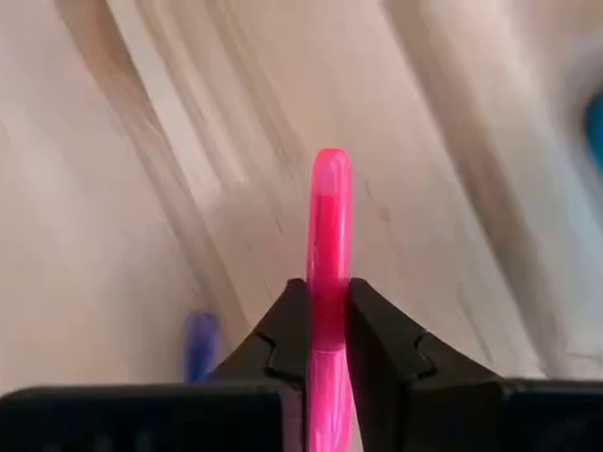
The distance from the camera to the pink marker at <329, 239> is 9.6 cm.
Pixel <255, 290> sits 13.4 cm from the camera.
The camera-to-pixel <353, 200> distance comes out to 14.0 cm.
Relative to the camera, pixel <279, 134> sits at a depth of 13.7 cm.
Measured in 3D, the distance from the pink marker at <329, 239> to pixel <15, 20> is 12.5 cm.
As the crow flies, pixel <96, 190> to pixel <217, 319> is 5.7 cm.
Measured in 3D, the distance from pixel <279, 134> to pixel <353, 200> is 3.4 cm.
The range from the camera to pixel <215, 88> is 13.5 cm.
